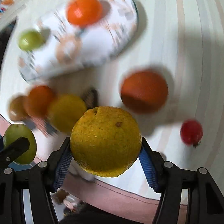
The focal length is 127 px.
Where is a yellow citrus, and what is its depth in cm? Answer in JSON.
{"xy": [105, 142], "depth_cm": 8.3}
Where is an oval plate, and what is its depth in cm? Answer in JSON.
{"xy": [97, 50], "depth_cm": 17.9}
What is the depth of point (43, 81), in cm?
24.0
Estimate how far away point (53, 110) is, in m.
0.16
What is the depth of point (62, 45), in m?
0.21
